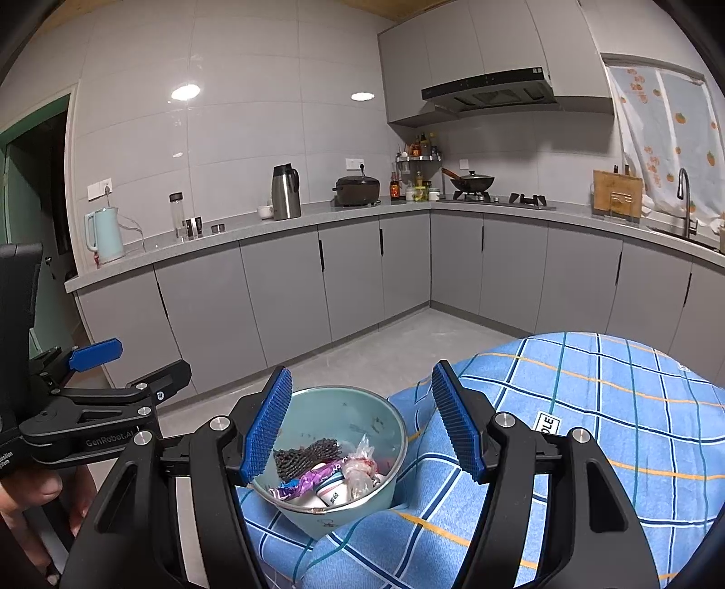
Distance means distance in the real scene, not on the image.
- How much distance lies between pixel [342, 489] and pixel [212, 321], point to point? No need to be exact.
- Somewhere around 1.0 metres.
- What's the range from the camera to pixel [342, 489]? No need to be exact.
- Close to 0.3 metres.
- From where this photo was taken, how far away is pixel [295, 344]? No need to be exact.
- Looks like 1.4 metres.
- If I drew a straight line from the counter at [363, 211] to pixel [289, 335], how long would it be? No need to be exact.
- Best guess: 0.8 metres.
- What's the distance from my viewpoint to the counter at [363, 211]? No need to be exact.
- 1.5 metres or so.
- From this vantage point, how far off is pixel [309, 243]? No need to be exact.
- About 1.3 metres.
